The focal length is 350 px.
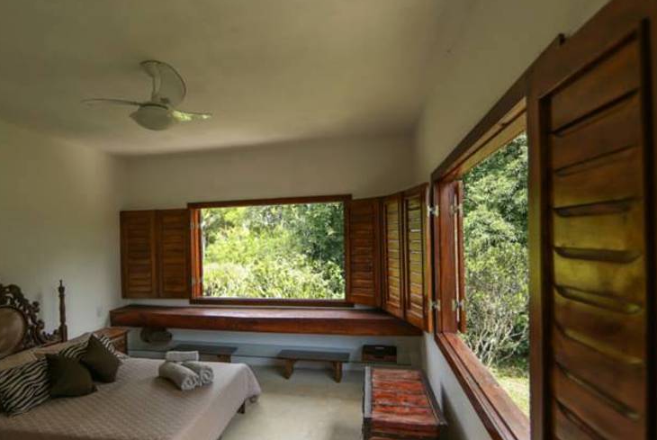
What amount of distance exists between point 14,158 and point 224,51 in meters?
2.42

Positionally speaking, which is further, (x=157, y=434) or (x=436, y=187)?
(x=436, y=187)

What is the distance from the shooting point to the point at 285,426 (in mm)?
2794

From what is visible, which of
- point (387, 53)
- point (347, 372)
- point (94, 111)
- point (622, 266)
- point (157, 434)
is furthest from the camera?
point (347, 372)

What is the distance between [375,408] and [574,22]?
212cm

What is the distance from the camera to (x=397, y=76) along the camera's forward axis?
257cm

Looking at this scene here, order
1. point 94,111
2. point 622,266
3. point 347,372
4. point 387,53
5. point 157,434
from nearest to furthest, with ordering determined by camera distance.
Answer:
point 622,266, point 157,434, point 387,53, point 94,111, point 347,372

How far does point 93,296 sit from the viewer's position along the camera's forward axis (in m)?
3.68

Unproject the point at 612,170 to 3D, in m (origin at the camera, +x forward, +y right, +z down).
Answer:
(0.71, 0.49, -0.08)

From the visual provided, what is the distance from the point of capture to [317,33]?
192 cm

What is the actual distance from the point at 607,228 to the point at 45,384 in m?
3.04

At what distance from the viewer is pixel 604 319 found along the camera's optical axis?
0.73 metres

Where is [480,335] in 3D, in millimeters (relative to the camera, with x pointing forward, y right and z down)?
(3023, 1185, 946)

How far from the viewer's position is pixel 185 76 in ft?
7.31

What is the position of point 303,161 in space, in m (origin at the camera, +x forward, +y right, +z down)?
(4.24, -0.34, -0.69)

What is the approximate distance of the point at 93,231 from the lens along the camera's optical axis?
12.3 feet

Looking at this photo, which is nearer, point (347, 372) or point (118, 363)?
point (118, 363)

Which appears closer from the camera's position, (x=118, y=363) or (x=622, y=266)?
(x=622, y=266)

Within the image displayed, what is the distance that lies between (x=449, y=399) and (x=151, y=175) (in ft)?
13.5

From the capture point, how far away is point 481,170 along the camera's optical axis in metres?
3.08

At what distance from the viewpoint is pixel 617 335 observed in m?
0.69

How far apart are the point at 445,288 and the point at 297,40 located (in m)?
1.87

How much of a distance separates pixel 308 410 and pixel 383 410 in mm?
1161
